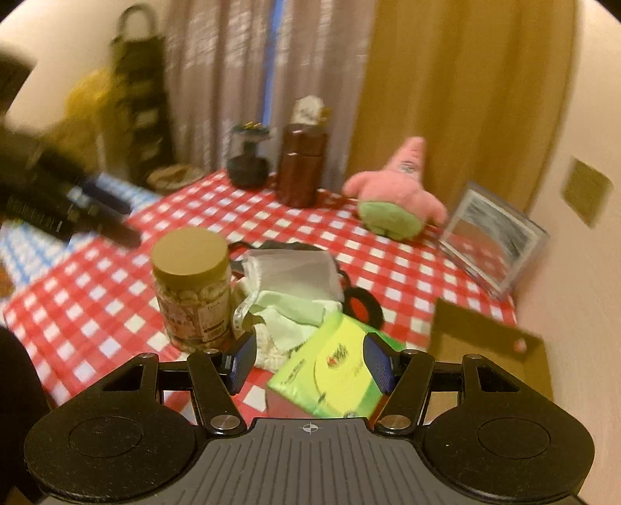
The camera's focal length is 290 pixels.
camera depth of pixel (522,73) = 41.6 centimeters
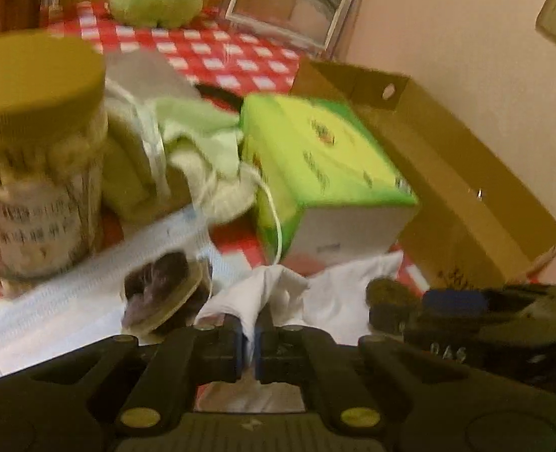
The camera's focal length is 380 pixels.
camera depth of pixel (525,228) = 41.2 centimeters
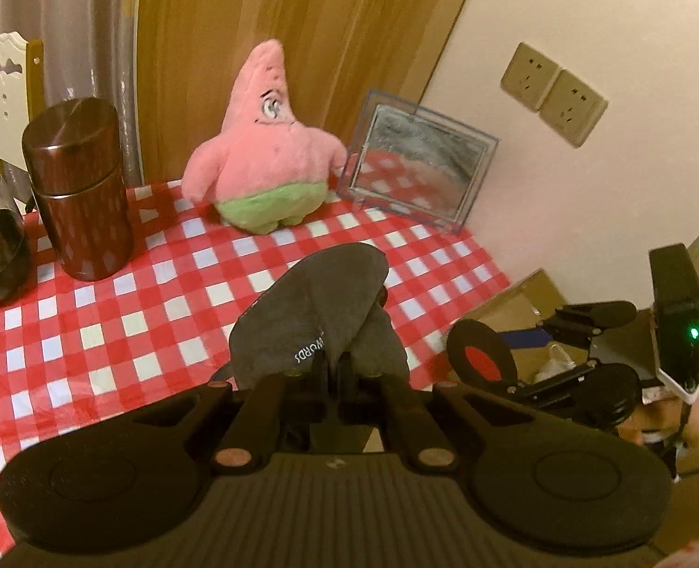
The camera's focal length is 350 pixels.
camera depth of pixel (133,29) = 26.3 centimeters
